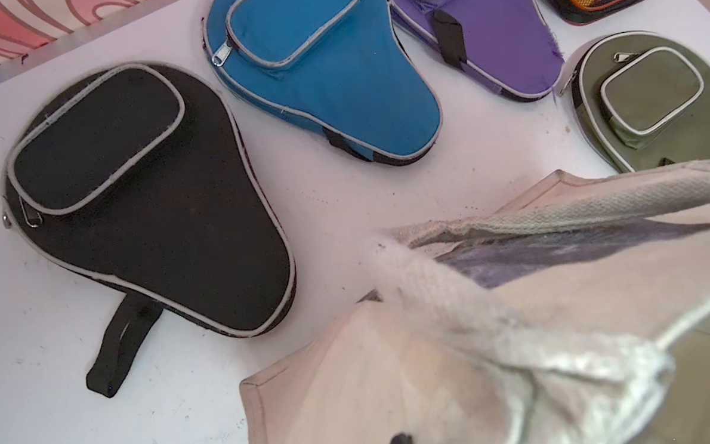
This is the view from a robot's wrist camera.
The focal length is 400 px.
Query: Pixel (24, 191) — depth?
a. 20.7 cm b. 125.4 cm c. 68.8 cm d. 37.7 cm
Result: d.
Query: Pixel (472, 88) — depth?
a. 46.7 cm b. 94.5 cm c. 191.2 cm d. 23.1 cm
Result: a.
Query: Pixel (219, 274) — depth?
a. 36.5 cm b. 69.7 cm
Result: a.
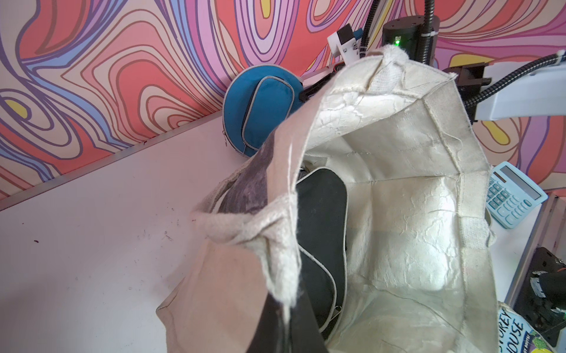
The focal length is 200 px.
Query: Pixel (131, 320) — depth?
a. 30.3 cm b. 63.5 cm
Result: a.
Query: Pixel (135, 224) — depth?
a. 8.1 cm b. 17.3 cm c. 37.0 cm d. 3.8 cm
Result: c.
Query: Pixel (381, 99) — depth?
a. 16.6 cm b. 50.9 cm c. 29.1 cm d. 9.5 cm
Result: a.
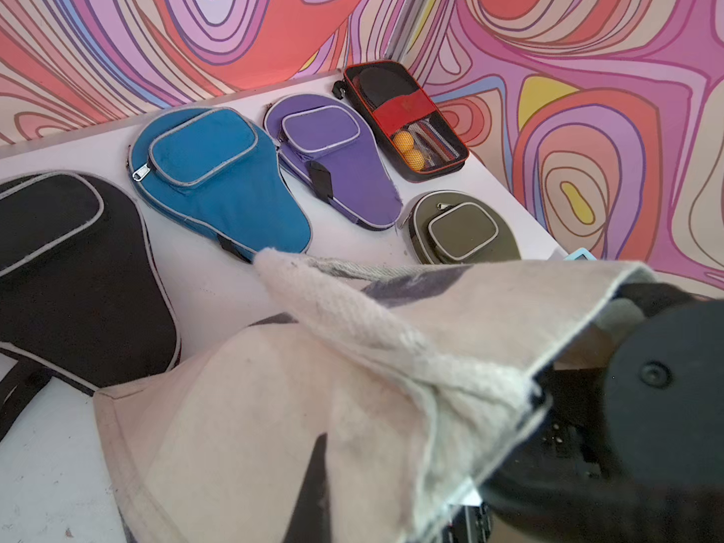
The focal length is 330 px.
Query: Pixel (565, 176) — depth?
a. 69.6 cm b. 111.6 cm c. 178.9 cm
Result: a.
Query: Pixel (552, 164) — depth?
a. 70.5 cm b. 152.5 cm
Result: a.
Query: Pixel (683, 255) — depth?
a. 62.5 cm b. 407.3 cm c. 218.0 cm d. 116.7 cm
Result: a.
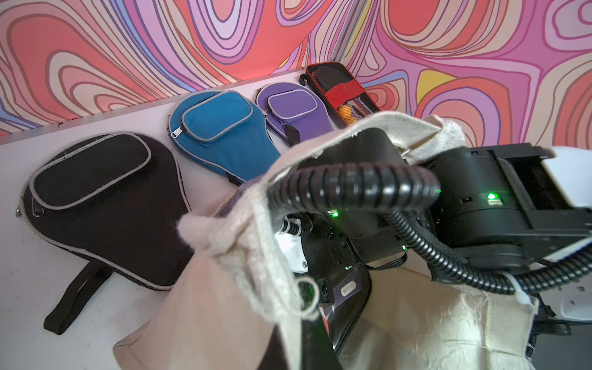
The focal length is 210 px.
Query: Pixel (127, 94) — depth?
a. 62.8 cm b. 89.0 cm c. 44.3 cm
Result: c.
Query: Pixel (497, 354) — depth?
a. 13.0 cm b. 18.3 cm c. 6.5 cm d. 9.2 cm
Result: b.
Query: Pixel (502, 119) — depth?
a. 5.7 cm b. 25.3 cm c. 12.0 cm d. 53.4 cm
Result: d.
